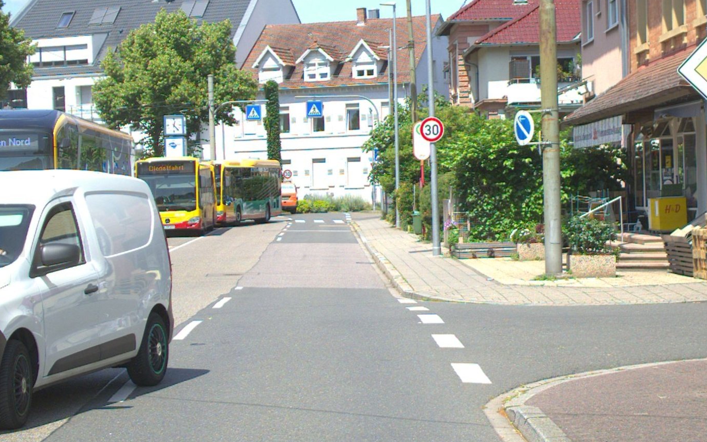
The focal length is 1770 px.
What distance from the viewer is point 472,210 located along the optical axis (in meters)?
41.6

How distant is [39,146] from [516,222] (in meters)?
14.1

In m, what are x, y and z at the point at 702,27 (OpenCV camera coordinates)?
(6.92, -3.82, 35.14)

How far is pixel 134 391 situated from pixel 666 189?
27.9 m

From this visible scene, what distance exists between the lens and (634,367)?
16888 millimetres

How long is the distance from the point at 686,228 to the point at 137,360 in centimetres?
2177

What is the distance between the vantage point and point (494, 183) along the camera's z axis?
41.6m

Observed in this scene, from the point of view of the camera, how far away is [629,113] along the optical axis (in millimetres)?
35329

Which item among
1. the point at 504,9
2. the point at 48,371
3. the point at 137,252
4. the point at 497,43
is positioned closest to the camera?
the point at 48,371

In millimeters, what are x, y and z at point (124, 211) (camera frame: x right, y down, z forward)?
(-1832, -77, 14167)

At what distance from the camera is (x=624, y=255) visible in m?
30.4

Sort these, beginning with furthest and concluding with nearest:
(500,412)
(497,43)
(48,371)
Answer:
(497,43)
(500,412)
(48,371)

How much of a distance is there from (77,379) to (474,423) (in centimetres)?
294

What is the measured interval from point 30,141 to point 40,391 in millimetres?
19360

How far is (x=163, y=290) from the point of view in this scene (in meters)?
14.7

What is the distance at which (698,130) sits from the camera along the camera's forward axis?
34.7 m

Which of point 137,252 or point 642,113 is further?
point 642,113

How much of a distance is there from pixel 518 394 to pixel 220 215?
5314 centimetres

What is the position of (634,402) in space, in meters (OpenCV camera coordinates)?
(2.03, 1.30, 12.75)

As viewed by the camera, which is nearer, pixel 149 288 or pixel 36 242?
pixel 149 288

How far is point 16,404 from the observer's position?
12103mm

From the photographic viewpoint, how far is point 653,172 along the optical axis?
132 feet

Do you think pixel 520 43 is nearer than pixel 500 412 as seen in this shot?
No
